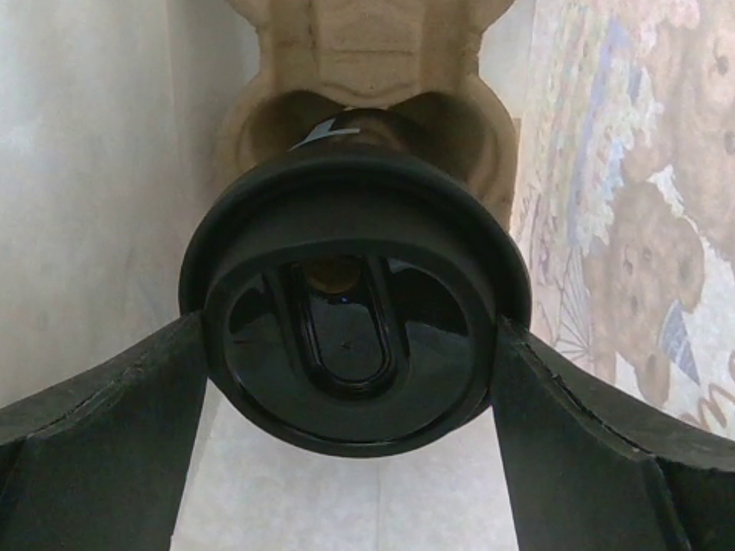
Q: Find which of the pulp tray at (x=364, y=16) and the point at (x=171, y=378) lies farther from the camera.
A: pulp tray at (x=364, y=16)
Q: How much deeper does the point at (x=168, y=37) sit in the image than the lidded cup at (x=356, y=220), in cm? Digits only.
A: 7.9
Q: Tell me if the point at (x=166, y=138) is farther away than the point at (x=600, y=504). Yes or no?
A: Yes.
Q: In this image, which is closer: the point at (x=316, y=160) or the point at (x=148, y=160)?
A: point at (x=316, y=160)
Q: quick q: the point at (x=69, y=339) under 31 centimeters from the cam? Yes or no?
A: Yes.
